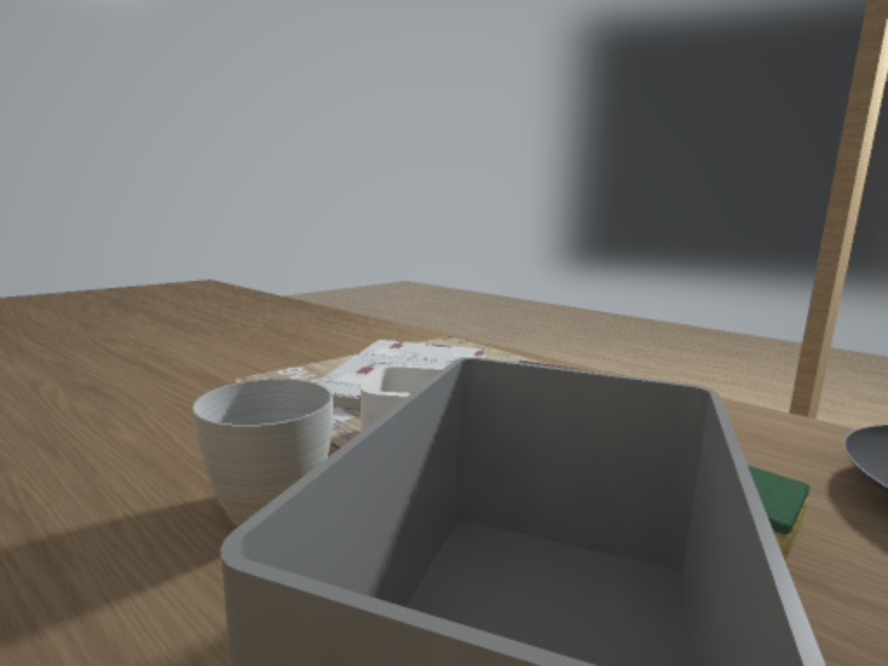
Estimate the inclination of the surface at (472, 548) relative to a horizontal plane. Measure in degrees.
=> 0
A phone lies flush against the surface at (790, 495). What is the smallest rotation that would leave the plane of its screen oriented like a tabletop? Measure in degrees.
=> 0
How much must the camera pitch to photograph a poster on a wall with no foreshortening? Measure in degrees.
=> 14
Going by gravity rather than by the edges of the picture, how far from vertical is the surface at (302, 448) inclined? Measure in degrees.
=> 5
